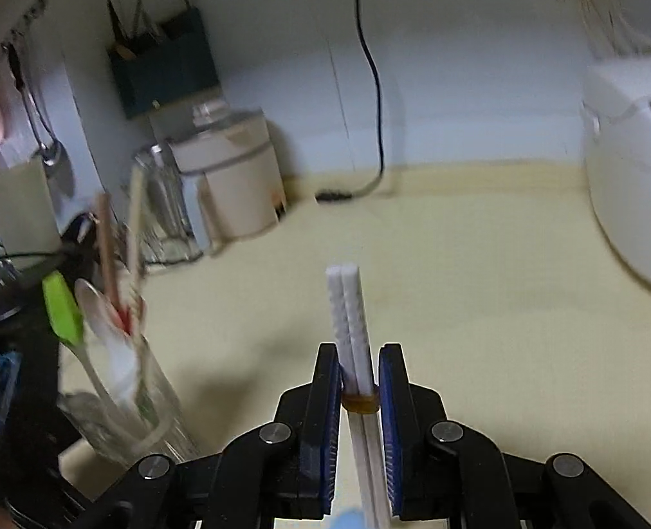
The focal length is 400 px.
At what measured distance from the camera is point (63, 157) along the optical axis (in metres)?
0.694

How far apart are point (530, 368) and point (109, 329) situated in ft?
1.004

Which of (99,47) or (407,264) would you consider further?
(99,47)

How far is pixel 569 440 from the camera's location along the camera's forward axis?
0.207m

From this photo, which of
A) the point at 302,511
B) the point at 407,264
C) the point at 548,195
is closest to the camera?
the point at 302,511

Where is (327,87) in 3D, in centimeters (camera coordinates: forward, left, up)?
(61.1, 0.0, 29.0)

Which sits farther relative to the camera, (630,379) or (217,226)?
(217,226)

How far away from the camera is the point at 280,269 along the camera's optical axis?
1.701 ft

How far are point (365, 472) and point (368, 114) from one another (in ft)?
1.929

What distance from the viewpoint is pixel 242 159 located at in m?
0.580

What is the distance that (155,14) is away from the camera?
0.634 metres

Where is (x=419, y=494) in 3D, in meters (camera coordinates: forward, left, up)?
(0.065, -0.017, -0.044)

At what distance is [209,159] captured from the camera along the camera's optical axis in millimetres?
564

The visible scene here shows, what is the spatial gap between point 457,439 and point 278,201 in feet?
2.032

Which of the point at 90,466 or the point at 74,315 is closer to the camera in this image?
the point at 74,315

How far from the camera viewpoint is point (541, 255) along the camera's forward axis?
0.401 m

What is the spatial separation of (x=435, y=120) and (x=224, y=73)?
0.392 m

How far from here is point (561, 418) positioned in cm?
22.3

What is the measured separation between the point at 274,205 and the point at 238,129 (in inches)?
5.79

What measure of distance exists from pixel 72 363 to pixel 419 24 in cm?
67.5

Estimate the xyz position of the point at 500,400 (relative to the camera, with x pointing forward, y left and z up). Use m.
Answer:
(0.257, -0.125, -0.100)

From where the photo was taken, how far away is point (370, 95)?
23.37 inches

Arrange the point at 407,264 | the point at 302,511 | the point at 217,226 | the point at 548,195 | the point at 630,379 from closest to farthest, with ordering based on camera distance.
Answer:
1. the point at 302,511
2. the point at 630,379
3. the point at 407,264
4. the point at 548,195
5. the point at 217,226
